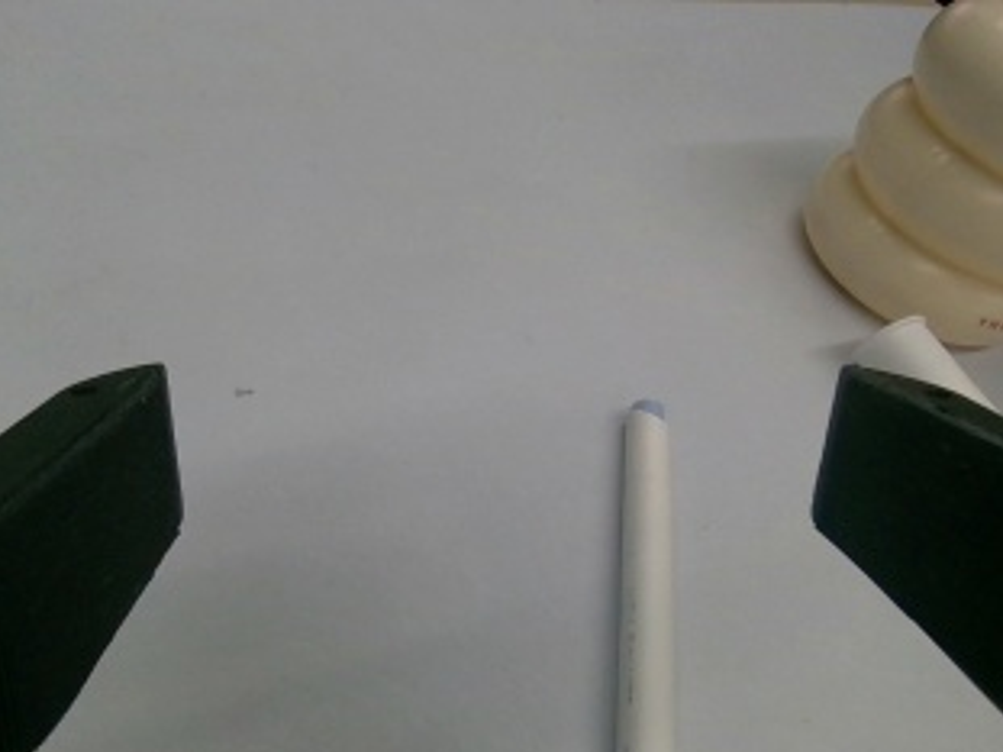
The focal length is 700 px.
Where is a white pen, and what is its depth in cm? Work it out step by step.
Pixel: (640, 595)
Edges: (620, 587), (672, 587)
Apparent size = 672 - 620 = 52 px
True size ≈ 1.3 cm
Depth = focal length · true size / apparent size = 700 · 1.3 / 52 = 17.5 cm
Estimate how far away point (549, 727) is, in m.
0.16
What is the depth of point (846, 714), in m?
0.17
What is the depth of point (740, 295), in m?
0.27
